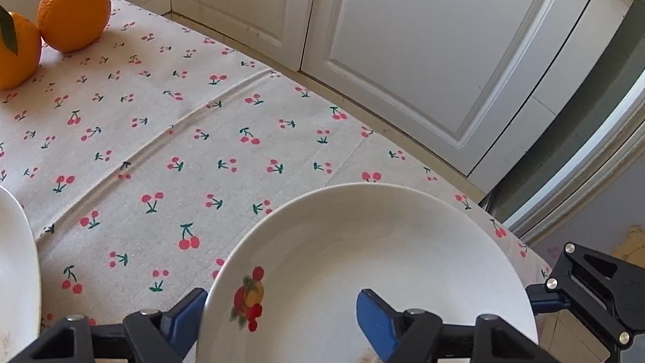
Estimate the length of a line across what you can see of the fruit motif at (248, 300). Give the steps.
Physical span ≈ 2.8 cm
Edge pixels: (243, 327), (255, 267)
Span in pixels = √((255 - 243)² + (327 - 267)²) = 61 px
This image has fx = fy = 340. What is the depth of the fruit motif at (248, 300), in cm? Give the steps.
Depth = focal length × physical span / span in pixels = 340 × 2.8 / 61 = 15.6 cm
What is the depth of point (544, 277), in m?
0.204
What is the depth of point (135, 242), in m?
0.187
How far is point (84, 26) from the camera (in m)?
0.259
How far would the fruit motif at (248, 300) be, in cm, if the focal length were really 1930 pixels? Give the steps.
Depth = focal length × physical span / span in pixels = 1930 × 2.8 / 61 = 88.6 cm
